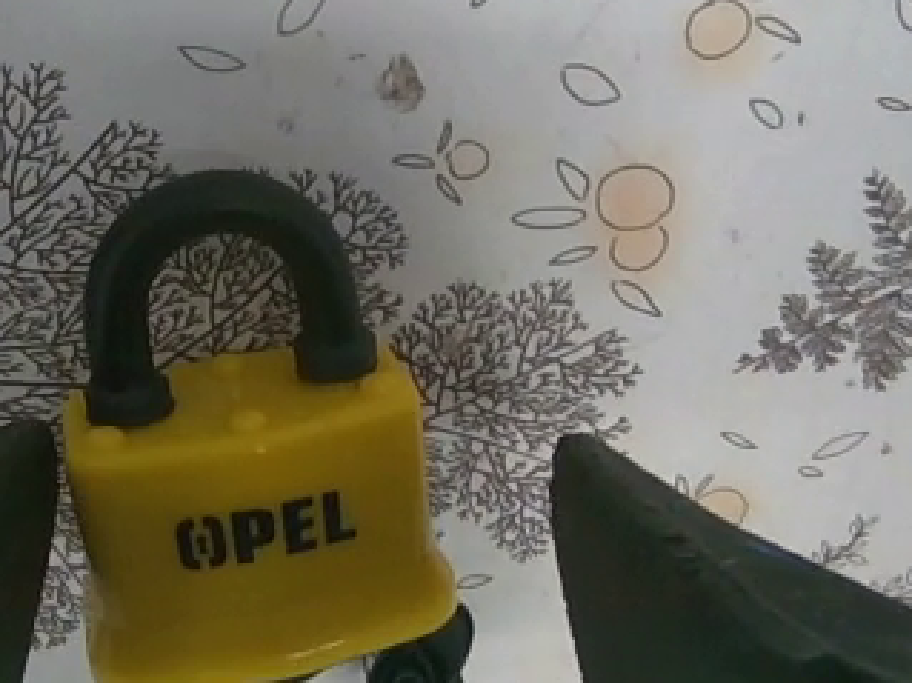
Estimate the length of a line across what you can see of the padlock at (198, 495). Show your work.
Physical size ~ 4.3 cm
Edges: (74, 510), (424, 470)
Apparent size = sqrt((424 - 74)**2 + (510 - 470)**2) = 352 px
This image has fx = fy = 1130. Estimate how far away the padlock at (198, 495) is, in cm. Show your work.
Distance from the camera = focal length * physical size / apparent size = 1130 * 4.3 / 352 = 13.8 cm
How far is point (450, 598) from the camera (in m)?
0.146
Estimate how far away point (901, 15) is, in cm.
14.4
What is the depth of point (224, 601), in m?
0.137
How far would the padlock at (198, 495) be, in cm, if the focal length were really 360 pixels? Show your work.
Distance from the camera = focal length * physical size / apparent size = 360 * 4.3 / 352 = 4.4 cm
